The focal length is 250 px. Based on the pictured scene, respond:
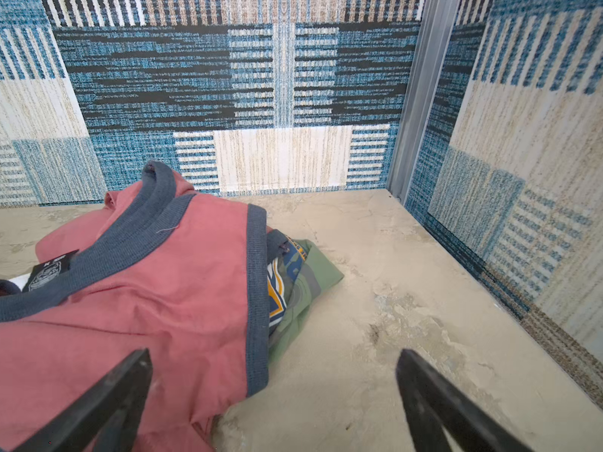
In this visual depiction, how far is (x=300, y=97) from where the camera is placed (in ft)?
1.439

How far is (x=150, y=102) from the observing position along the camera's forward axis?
39.5 cm

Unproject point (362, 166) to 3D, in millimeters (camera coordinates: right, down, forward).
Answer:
(117, -112, 522)

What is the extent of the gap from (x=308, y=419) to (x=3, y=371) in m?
0.186

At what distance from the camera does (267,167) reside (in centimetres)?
48.7

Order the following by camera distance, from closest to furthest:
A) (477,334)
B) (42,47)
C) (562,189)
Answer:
(477,334)
(562,189)
(42,47)

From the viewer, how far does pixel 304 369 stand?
0.713 ft

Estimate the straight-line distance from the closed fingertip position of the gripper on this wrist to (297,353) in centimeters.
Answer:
14.5

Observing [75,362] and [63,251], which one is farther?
[63,251]

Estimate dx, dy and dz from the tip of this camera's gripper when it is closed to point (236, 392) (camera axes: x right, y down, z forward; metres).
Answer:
(-0.029, 0.046, 0.059)

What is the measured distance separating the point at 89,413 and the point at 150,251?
0.125 m

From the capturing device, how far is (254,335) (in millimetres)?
167

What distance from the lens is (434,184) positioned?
460 millimetres

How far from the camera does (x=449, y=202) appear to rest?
0.430 m

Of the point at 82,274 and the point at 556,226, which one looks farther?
the point at 556,226

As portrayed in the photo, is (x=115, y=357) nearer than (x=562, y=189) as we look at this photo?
Yes

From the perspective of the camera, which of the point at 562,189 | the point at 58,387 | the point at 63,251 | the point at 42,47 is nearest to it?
the point at 58,387

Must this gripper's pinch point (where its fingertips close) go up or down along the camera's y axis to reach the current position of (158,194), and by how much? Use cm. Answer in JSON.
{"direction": "up", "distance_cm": 7.3}

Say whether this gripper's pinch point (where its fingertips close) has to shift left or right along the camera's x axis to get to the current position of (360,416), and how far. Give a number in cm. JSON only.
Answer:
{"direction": "right", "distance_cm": 5.3}

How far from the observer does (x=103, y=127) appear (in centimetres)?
39.7

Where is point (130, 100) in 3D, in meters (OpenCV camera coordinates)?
(-0.282, -0.194, 0.388)

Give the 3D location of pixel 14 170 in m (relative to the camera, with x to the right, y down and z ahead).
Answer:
(-0.512, -0.094, 0.395)

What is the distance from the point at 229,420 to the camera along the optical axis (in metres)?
0.182

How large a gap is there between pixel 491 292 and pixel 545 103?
215 millimetres

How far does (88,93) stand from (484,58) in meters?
0.575

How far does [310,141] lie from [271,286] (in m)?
0.325

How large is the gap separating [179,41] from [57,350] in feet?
1.339
